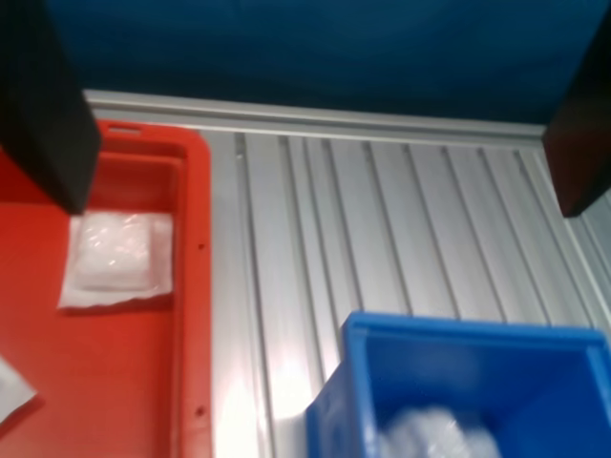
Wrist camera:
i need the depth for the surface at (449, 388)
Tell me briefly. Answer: The surface at (449, 388) appears at a camera distance of 36.4cm.
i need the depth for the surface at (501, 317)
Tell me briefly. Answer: The surface at (501, 317) appears at a camera distance of 47.3cm.
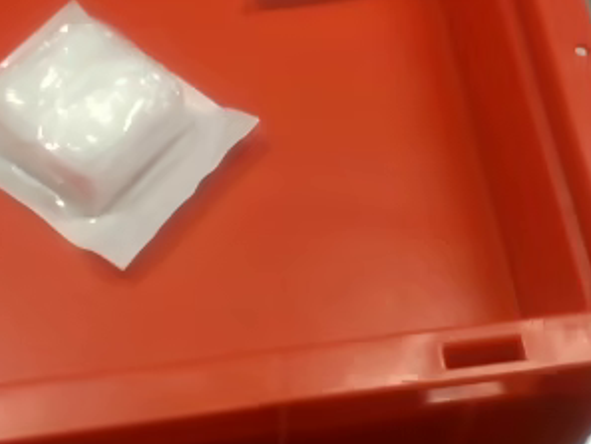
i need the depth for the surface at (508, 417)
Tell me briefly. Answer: The surface at (508, 417) appears at a camera distance of 33.5cm.
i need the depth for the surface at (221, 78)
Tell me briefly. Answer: The surface at (221, 78) appears at a camera distance of 44.4cm.
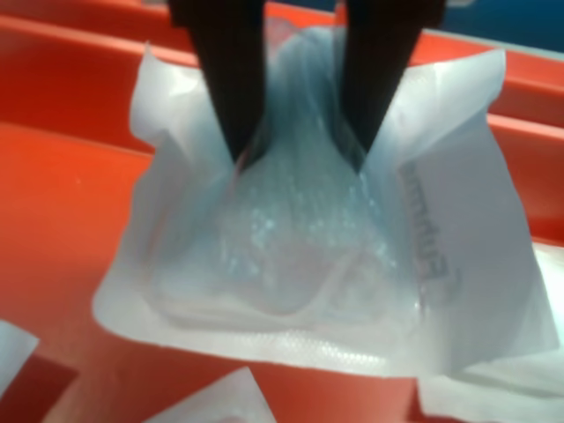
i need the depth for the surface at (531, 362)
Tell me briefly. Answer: The surface at (531, 362) appears at a camera distance of 18.6cm.
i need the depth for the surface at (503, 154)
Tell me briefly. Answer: The surface at (503, 154) appears at a camera distance of 20.1cm.
